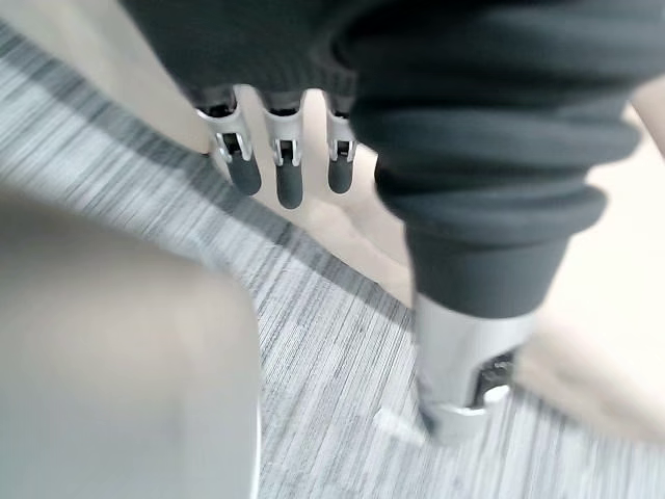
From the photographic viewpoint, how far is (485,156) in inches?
1.79

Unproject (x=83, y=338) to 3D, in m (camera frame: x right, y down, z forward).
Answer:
(-0.084, 0.027, 0.103)

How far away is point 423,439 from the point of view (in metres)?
0.694

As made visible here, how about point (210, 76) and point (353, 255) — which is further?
point (353, 255)

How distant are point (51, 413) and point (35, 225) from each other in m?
0.093

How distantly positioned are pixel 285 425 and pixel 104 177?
1.716 ft

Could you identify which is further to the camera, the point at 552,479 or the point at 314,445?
the point at 552,479

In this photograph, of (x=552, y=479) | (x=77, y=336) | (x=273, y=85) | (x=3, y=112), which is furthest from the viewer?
(x=552, y=479)

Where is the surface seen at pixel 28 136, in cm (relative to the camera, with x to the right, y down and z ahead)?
(-48.8, -18.8, 48.8)

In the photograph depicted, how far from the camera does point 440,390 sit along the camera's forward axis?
7.7 cm

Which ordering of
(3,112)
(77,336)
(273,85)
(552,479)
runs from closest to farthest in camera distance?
(273,85), (77,336), (3,112), (552,479)

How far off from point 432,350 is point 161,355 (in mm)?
97

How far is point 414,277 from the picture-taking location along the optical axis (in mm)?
68

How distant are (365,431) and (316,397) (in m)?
0.133

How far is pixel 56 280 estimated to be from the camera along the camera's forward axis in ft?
0.354

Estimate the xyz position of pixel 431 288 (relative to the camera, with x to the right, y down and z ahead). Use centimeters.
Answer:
(1.8, 0.6, 6.3)

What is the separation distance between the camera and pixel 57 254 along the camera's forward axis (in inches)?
4.43

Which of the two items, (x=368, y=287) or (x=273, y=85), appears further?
(x=368, y=287)

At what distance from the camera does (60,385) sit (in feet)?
0.406

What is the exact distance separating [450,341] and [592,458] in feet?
4.304

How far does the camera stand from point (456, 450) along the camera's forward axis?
732mm

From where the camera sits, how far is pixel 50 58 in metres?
0.524

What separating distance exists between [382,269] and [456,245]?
0.580 m
